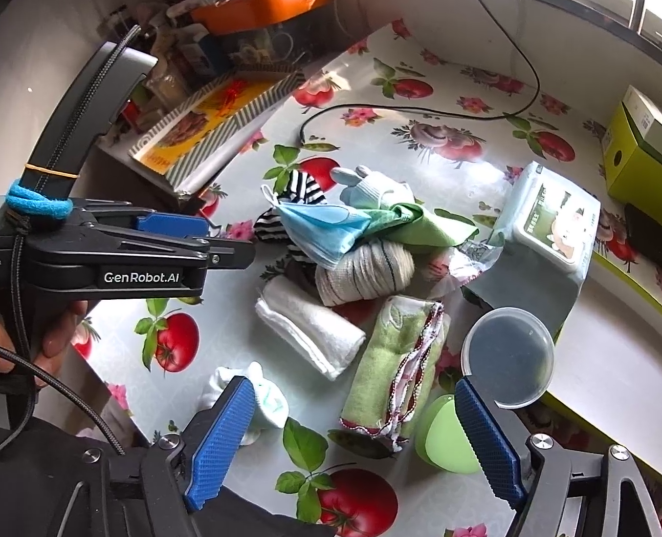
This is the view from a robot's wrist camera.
1. What distance is the green towel at pixel (392, 372) from the camera at?
(A) 57 millimetres
(B) 387 millimetres
(C) 108 millimetres
(D) 205 millimetres
D
2. Would you say the spot at pixel (498, 333) is behind the spot at pixel (588, 323), depth-wise, from the camera's view?
(A) Yes
(B) No
B
3. distance camera the spot at pixel (291, 518)
(A) 190 millimetres
(B) 109 millimetres
A
4. Tell me if the spot at pixel (378, 387) is beyond 300 millimetres from the camera.
(A) Yes
(B) No
B
5. what's the real distance the spot at pixel (140, 425) to the green towel at pixel (392, 372)
(A) 2091 millimetres
(B) 555 millimetres
(C) 286 millimetres
(D) 1077 millimetres
C
6. How far does the spot at pixel (380, 459) lie from the point of view of this shot?
(A) 204 millimetres
(B) 371 millimetres
A
7. How far from the spot at pixel (378, 387) is the spot at pixel (155, 214)?
(A) 60 millimetres
(B) 111 millimetres
(C) 205 millimetres
(D) 378 millimetres
C
